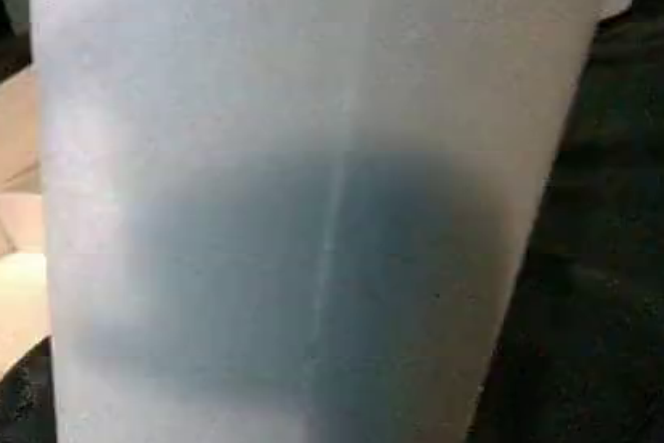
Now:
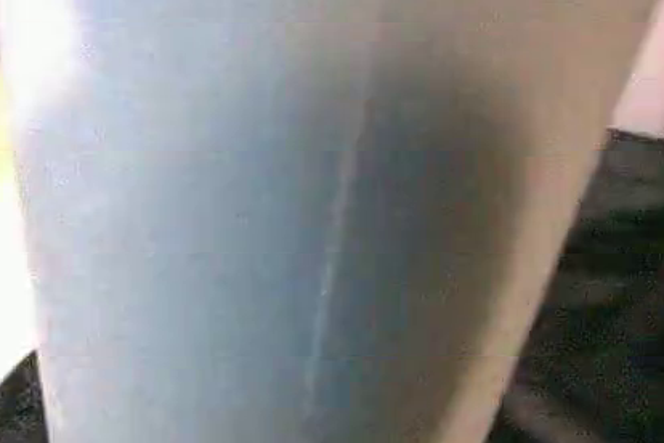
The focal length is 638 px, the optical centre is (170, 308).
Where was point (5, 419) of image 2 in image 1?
on the gripper
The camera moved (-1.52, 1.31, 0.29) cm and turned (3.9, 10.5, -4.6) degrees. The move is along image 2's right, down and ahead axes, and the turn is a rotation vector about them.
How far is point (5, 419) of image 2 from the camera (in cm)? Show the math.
Match in image 1: it moves with the camera, so can't triangulate
Estimated depth ≈ 7.8 cm
